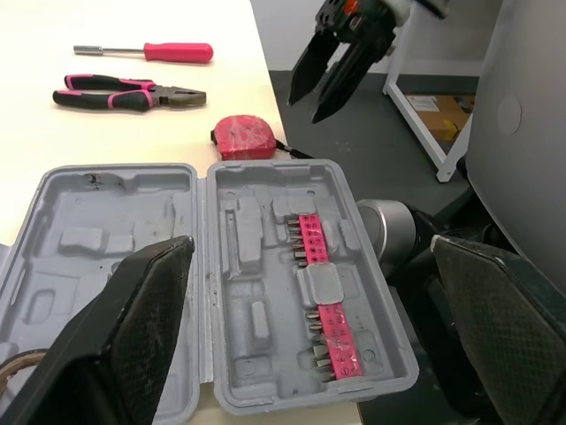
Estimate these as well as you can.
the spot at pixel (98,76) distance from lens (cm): 38.6
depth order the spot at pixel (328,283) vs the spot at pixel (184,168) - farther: spot at pixel (184,168)
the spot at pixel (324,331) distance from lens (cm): 21.8
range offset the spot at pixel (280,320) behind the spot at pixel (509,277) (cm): 16.3
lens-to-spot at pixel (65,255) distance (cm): 24.0
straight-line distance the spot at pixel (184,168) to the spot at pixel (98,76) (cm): 19.3
